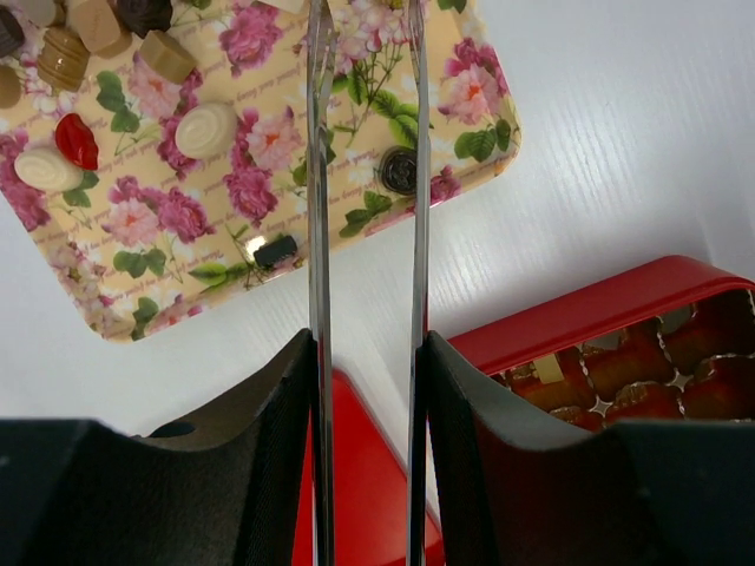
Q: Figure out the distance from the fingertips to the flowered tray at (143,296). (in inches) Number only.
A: 9
